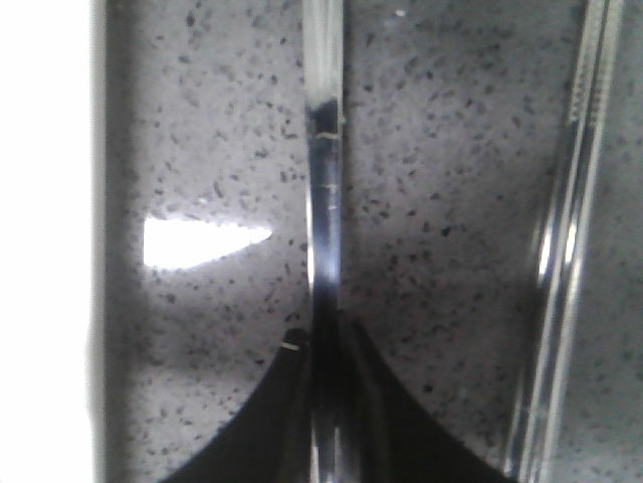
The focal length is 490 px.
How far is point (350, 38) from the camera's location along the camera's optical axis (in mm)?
111

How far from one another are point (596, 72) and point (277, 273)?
0.09 metres

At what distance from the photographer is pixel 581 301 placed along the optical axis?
0.12 m

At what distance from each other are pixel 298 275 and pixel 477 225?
0.04 m

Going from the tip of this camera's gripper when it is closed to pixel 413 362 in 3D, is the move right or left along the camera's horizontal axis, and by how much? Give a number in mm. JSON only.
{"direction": "right", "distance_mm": 21}

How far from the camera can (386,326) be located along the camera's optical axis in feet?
0.41

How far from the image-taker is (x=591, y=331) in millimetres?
123

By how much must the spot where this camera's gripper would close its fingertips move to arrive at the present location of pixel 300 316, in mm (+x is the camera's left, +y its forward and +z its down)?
(7, 8, -10)

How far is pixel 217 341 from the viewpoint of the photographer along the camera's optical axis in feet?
0.41

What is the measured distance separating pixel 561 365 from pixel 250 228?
8.5 cm

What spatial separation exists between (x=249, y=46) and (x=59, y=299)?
0.08m

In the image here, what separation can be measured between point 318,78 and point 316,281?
47mm

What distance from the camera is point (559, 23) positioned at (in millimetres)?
110

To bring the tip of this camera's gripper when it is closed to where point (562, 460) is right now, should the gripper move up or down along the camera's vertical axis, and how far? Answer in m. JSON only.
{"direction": "down", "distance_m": 0.028}

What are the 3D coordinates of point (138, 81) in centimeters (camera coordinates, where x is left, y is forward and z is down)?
(4.1, 11.3, -3.4)

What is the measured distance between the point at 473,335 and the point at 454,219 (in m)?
0.03

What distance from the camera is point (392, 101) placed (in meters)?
0.11

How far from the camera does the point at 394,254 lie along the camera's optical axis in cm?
12.0

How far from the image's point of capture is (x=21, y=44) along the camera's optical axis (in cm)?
11.1

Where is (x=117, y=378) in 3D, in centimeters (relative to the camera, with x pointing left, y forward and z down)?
(5.2, 12.8, 3.8)

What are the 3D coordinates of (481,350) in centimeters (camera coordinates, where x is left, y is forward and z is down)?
(-4.1, 12.5, 3.0)

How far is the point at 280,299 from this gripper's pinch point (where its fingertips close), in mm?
20
